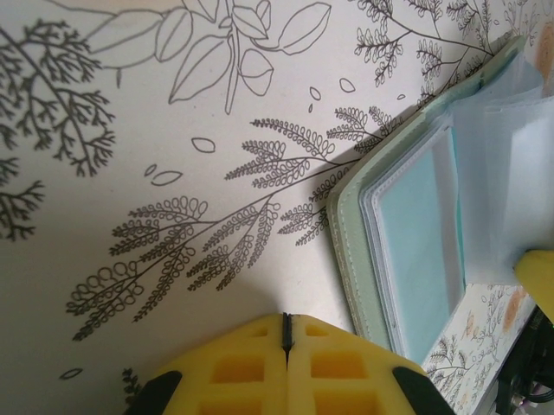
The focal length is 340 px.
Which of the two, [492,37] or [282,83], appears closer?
[282,83]

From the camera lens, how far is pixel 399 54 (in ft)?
0.356

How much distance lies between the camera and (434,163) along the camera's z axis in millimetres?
117

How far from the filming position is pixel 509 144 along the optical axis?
0.130 metres

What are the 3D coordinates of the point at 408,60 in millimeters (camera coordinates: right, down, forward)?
(43, -50, 112)

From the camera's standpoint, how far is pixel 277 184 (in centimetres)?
8.5

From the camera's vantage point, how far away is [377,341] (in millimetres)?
120

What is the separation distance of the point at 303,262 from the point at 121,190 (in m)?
0.054

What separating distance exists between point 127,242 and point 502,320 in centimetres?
30.8

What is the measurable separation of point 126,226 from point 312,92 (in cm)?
5.5

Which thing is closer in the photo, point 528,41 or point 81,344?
point 81,344

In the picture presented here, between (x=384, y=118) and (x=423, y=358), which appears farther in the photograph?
(x=423, y=358)

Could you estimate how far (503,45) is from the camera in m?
0.164

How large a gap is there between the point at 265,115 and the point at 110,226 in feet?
0.134

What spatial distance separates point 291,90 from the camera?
0.269 feet

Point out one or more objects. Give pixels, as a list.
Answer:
- clear pocket (415,242)

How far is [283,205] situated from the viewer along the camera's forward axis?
8.7cm

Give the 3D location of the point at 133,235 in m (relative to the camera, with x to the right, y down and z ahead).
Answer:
(-0.028, 0.005, 0.063)
